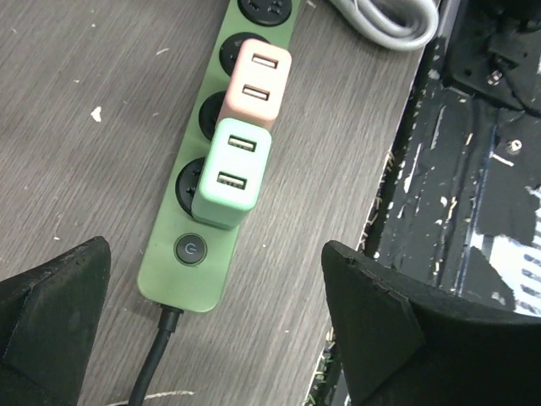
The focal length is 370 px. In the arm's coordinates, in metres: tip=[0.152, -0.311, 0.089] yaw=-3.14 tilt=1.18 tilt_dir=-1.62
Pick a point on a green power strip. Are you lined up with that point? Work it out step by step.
Green power strip: at (190, 247)
Spot straight below the gripper: (206, 265)
Offset right in the image ~ -0.009 m
Offset up in the image ~ 0.009 m
Image right, in the arm's axes = (cos(yaw), sin(yaw)) = (cos(-3.14), sin(-3.14)) = (-1.000, -0.002)
Image up, in the arm's axes = (-sin(yaw), cos(yaw)) = (0.002, -1.000)
Move = offset right * image right + offset up * image up = -0.009 * (-1.000, -0.002) + 0.009 * (0.002, -1.000) = (0.009, -0.009) m
Goal = tip + move = (0.152, -0.311) + (0.009, -0.009) = (0.161, -0.320) m
Distance to move = sqrt(0.009**2 + (-0.009)**2) = 0.013 m
Lined up (within 0.02 m)? 0.013 < 0.02, so yes
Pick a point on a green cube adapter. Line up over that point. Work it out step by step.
Green cube adapter: at (235, 164)
Spot straight below the gripper: (206, 265)
Offset right in the image ~ 0.008 m
Offset up in the image ~ 0.036 m
Image right, in the arm's axes = (cos(yaw), sin(yaw)) = (cos(-3.14), sin(-3.14)) = (-1.000, -0.002)
Image up, in the arm's axes = (-sin(yaw), cos(yaw)) = (0.002, -1.000)
Move = offset right * image right + offset up * image up = 0.008 * (-1.000, -0.002) + 0.036 * (0.002, -1.000) = (-0.008, -0.036) m
Goal = tip + move = (0.152, -0.311) + (-0.008, -0.036) = (0.144, -0.347) m
Distance to move = sqrt((-0.008)**2 + (-0.036)**2) = 0.037 m
Lined up to begin with (within 0.02 m)? 0.037 >= 0.02, so no
